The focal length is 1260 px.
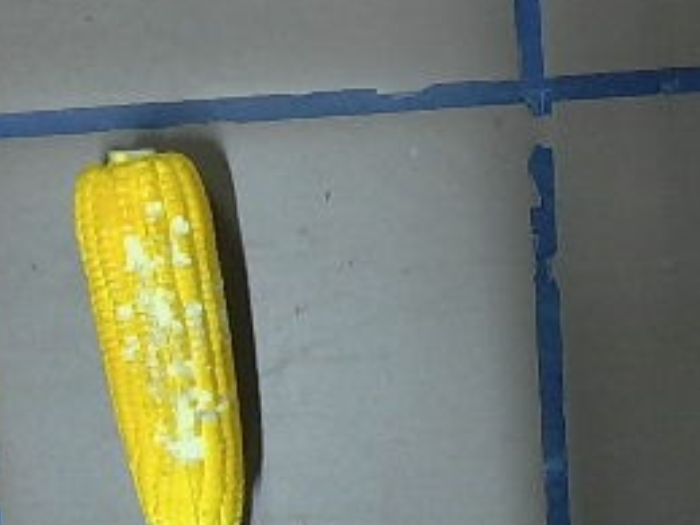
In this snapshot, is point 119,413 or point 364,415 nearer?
point 119,413

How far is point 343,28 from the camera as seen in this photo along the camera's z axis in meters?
0.485

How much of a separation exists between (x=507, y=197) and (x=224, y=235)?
0.114m

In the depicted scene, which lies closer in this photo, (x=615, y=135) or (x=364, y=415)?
(x=615, y=135)

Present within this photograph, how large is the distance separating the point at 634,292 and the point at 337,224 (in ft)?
0.398

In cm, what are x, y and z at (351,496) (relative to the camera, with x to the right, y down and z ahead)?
(0.1, 9.8, 52.8)

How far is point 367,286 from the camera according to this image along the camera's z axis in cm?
50.8

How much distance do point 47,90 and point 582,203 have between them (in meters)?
0.215

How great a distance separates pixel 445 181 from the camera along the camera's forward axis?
1.626 ft

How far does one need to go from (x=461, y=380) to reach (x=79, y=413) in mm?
159

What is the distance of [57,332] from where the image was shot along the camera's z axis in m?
0.523

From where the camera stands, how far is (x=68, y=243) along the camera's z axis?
51.4cm

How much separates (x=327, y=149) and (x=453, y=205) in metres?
0.055

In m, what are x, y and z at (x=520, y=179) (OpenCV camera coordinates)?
(0.067, -0.033, 0.493)

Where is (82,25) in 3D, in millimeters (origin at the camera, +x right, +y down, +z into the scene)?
(-103, -92, 493)

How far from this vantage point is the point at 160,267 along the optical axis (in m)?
0.464

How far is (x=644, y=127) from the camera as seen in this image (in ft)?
1.590

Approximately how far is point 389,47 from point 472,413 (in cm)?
15.2

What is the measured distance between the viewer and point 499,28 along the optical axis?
48.0 cm

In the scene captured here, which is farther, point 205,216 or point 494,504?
point 494,504

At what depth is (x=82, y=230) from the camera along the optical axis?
18.62 inches
